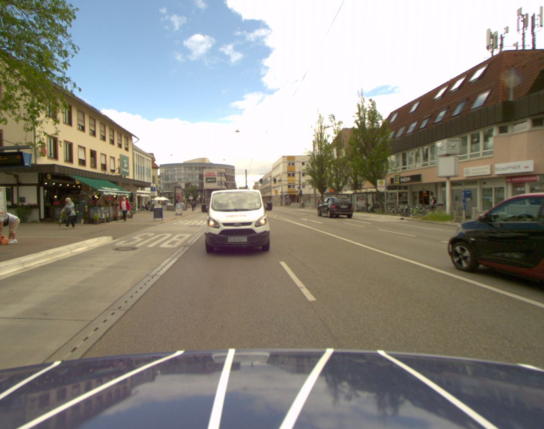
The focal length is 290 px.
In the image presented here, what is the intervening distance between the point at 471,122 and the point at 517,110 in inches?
131

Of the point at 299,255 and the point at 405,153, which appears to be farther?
the point at 405,153

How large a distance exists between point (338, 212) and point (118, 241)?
16319mm

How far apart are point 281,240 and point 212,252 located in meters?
4.37

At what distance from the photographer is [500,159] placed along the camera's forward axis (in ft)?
80.6

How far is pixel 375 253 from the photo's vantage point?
29.1 feet

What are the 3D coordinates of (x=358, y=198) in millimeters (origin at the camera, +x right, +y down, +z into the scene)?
(10299, -1976, 37449)

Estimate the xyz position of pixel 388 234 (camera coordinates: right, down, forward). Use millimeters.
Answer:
(5077, 855, 13921)

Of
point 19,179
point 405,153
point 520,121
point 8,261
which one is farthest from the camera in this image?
point 405,153

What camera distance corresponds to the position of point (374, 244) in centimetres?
1054

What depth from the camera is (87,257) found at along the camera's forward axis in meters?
8.13

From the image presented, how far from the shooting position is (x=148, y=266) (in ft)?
24.2

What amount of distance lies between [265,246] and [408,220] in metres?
17.4

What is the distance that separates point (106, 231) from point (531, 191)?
95.1ft

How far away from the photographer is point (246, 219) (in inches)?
351

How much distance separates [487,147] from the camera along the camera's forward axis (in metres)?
25.7

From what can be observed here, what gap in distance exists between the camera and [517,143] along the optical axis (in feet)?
77.5

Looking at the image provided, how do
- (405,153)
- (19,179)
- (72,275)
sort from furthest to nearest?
(405,153)
(19,179)
(72,275)

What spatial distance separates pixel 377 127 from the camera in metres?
31.4

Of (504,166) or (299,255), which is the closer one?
(299,255)

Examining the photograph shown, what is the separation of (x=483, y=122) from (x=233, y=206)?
24097 mm

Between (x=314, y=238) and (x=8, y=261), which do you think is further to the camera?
(x=314, y=238)

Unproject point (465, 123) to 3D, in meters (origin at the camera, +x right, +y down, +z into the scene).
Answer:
(16.16, -7.82, 27.04)
